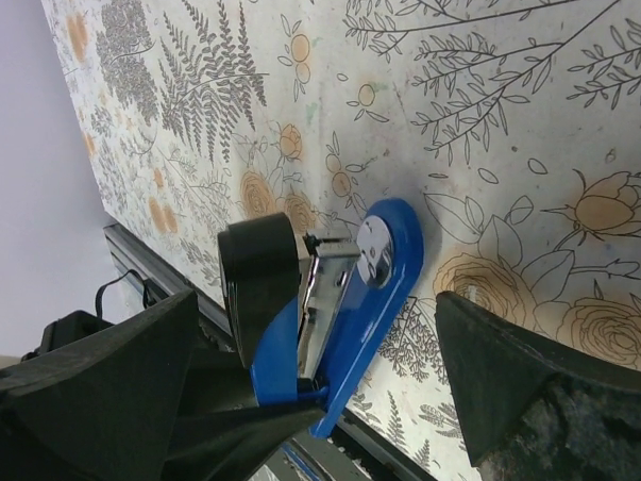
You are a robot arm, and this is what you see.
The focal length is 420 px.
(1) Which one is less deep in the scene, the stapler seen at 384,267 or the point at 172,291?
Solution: stapler seen at 384,267
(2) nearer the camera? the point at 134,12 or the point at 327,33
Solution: point at 327,33
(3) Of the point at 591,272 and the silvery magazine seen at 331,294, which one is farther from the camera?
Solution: silvery magazine seen at 331,294
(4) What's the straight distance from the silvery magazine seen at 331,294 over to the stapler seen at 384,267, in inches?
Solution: 1.0
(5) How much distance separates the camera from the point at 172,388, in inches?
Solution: 4.8
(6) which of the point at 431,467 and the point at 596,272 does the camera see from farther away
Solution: point at 431,467
